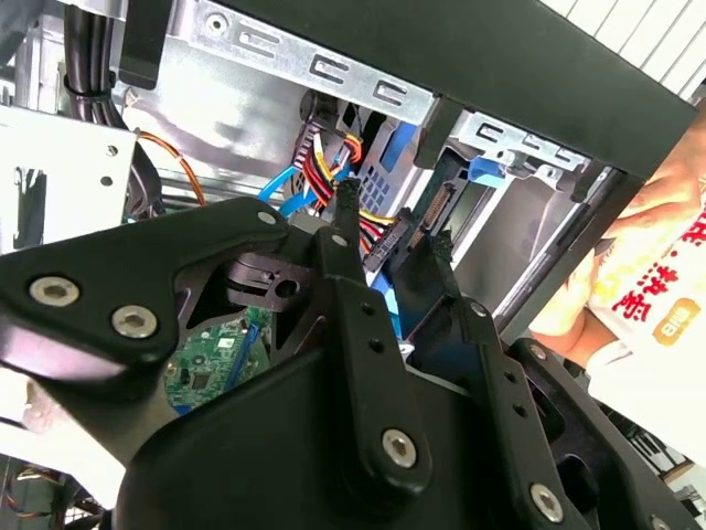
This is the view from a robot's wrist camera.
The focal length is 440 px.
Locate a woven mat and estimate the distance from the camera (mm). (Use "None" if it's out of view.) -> None
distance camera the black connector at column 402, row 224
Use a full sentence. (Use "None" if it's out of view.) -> The camera depth at the black connector at column 402, row 224 is 147 mm.
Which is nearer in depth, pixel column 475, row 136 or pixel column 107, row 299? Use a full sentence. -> Pixel column 475, row 136 and pixel column 107, row 299 differ in depth, and the closer of them is pixel column 107, row 299.
